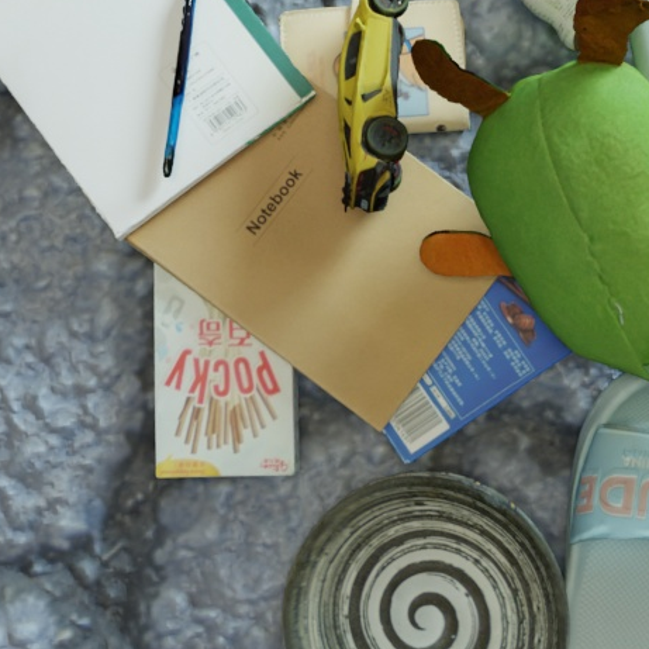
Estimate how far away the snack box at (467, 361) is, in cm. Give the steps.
Edge pixels: (383, 432), (542, 322)
True size ~ 12.0 cm
Apparent size = sqrt((542 - 383)**2 + (432 - 322)**2) = 193 px
Focal length ~ 1290 px
Distance from the camera = focal length * true size / apparent size = 1290 * 12.0 / 193 = 80.2 cm
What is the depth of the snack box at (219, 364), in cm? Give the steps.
Edge pixels: (160, 266), (160, 478)
True size ~ 13.1 cm
Apparent size = 478 - 266 = 212 px
Distance from the camera = focal length * true size / apparent size = 1290 * 13.1 / 212 = 79.7 cm
